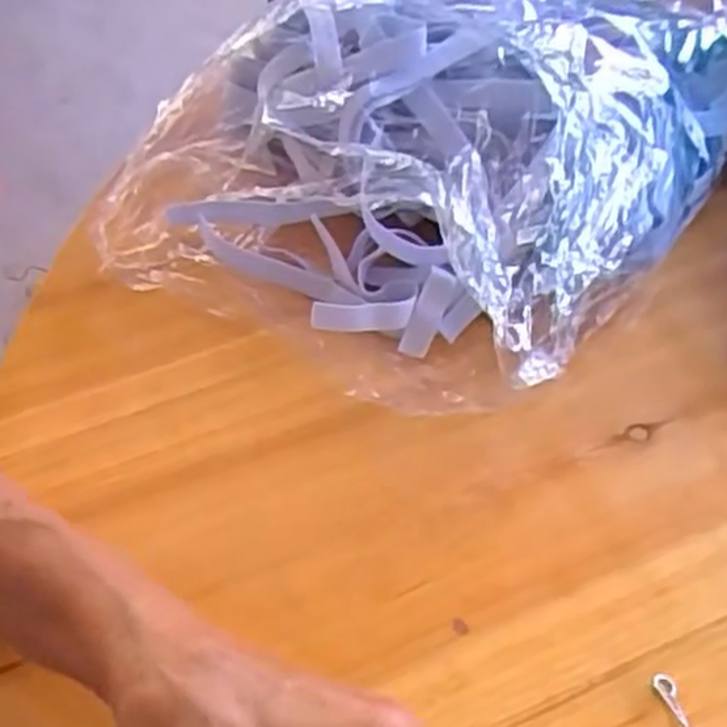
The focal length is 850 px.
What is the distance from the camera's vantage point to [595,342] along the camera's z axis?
1.335 ft

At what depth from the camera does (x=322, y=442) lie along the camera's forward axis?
1.208 feet

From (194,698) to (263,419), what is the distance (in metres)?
0.181

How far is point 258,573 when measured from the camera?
32.9 cm

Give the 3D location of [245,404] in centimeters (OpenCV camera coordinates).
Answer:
(-5.4, 1.9, 38.2)

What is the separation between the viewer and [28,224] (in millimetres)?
1583

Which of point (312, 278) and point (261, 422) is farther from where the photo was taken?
point (312, 278)

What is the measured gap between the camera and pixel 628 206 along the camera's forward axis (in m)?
0.390

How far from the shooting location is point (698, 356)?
1.369 feet

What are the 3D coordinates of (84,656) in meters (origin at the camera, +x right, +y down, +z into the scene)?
(-0.079, 0.084, 0.227)

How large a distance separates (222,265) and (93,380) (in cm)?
8.6

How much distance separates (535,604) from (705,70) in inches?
11.28

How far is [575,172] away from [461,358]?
0.294 ft

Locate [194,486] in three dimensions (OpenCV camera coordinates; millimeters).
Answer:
(-72, 52, 350)

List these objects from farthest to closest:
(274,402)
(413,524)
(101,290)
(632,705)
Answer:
(101,290) → (274,402) → (413,524) → (632,705)

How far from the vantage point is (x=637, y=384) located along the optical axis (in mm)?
400

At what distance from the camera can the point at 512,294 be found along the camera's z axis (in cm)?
34.1

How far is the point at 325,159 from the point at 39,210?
137.5 cm

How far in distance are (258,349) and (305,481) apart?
0.077m

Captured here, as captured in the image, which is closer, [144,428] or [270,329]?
[144,428]

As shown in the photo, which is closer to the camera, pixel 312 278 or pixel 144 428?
pixel 144 428

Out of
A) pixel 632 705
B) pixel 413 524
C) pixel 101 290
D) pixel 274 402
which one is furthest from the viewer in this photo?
pixel 101 290

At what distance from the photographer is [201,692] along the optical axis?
0.207m
